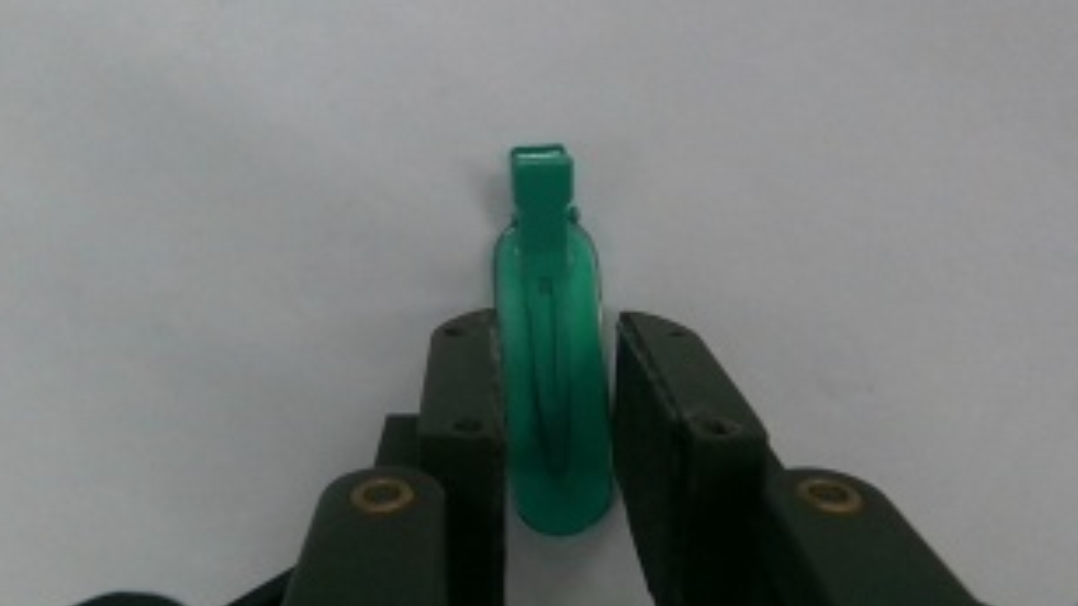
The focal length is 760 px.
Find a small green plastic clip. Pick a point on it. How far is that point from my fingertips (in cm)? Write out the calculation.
Where the fingertips would meet: at (559, 380), depth ≈ 11.2 cm
Small green plastic clip: at (558, 467), depth ≈ 9.2 cm
Ahead = object depth - fingertip depth = 9.2 - 11.2 = -2.0 cm
Right of the fingertips ≈ -0.2 cm
Down from the fingertips ≈ 0.9 cm
Distance = sqrt(ahead^2 + right^2 + down^2) = sqrt((-2.0)^2 + (-0.2)^2 + 0.9^2) = 2.2 cm
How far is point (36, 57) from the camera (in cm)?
10.7
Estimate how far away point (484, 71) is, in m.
0.107
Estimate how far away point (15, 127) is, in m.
0.108
